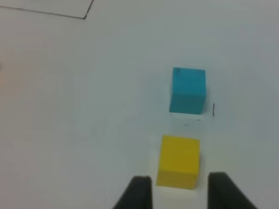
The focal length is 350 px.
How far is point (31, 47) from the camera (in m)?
0.489
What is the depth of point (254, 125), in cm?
42.8
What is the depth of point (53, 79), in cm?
45.5
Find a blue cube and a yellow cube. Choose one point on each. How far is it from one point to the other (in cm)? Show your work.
Blue cube: pixel (187, 89), depth ≈ 41.1 cm
Yellow cube: pixel (178, 159), depth ≈ 35.7 cm
Gap across the image ≈ 7.5 cm
Depth gap = 41.1 − 35.7 = 5.4 cm
Distance = √(gap across the image² + depth gap²) = √(7.5² + 5.4²) = 9.2 cm
